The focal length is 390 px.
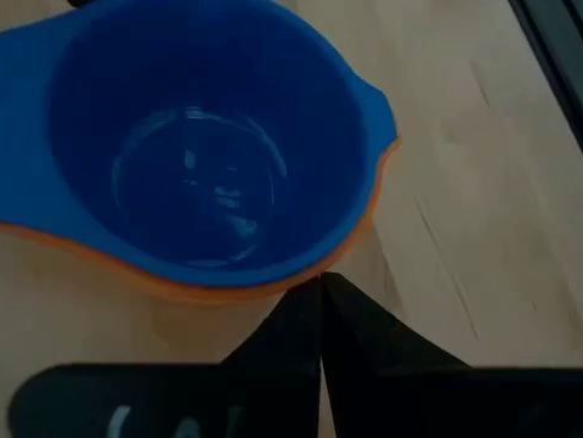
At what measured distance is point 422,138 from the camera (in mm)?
189

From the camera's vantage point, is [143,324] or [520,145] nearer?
[143,324]

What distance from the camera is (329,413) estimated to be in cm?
13.4

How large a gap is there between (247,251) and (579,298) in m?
0.168

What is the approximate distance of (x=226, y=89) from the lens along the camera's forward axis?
0.130 m

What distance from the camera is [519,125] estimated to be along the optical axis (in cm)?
21.5

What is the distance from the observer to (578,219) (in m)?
0.206

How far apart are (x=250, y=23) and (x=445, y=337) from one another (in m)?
0.135

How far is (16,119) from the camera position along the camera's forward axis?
0.082 metres

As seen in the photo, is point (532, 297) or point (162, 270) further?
point (532, 297)

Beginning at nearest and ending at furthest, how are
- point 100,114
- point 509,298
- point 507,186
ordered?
point 100,114
point 509,298
point 507,186

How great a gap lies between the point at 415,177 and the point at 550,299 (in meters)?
0.086

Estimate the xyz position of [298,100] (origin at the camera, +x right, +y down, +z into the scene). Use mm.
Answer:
(2, -37, 124)

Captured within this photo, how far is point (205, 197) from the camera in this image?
0.431 feet

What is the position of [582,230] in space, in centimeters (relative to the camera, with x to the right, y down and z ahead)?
(15.2, 0.6, 20.5)

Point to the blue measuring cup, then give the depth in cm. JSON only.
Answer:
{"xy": [205, 139], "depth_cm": 13.5}

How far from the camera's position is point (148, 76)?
116mm

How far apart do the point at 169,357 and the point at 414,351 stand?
0.087m
